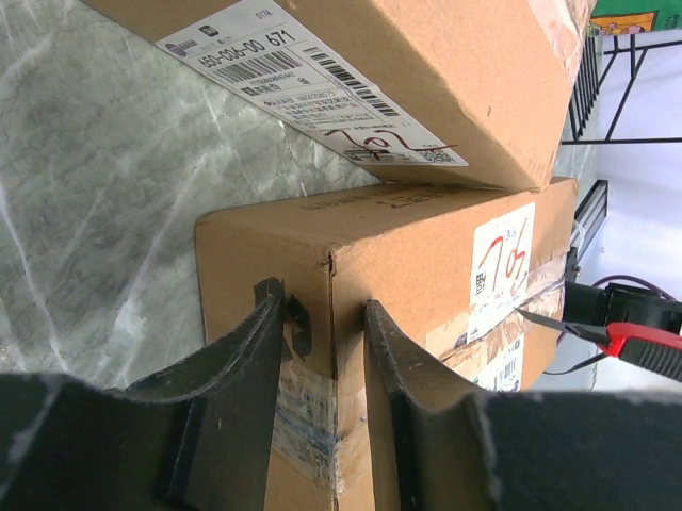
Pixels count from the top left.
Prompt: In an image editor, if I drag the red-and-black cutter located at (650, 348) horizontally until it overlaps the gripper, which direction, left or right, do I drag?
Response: left

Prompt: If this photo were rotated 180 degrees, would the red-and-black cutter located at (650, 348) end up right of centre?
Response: no

